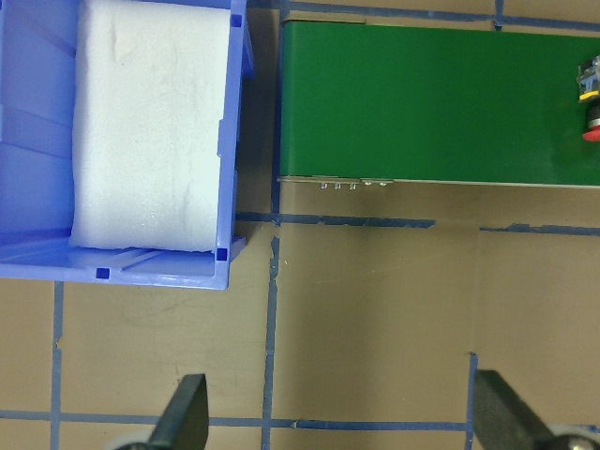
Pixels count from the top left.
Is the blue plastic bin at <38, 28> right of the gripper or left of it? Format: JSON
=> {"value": "left"}
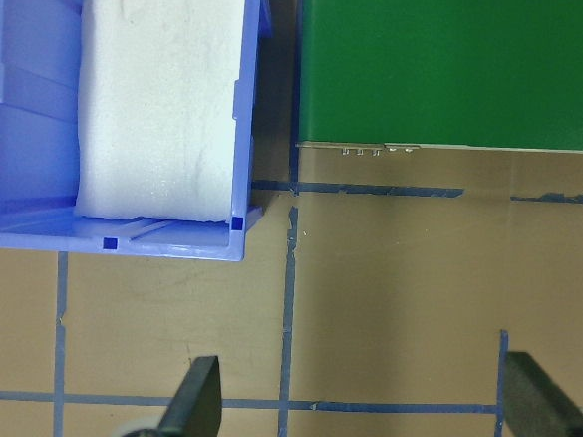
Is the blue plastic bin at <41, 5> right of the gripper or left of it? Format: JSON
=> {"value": "left"}
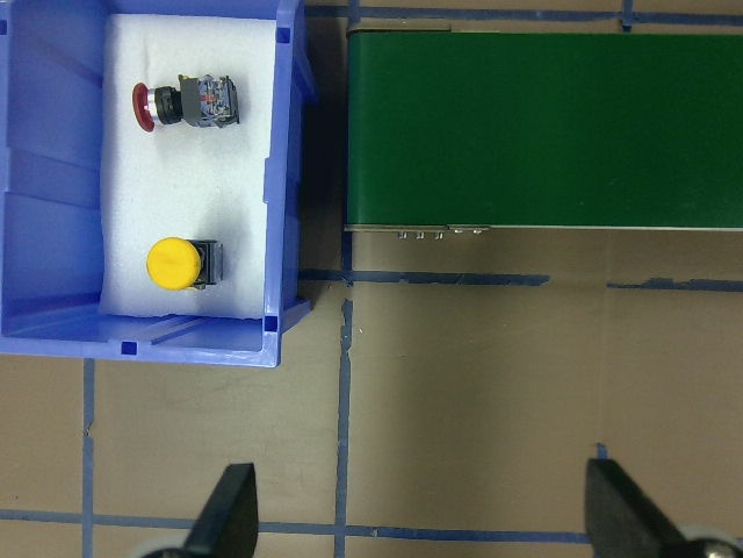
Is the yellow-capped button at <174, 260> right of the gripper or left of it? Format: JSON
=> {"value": "left"}
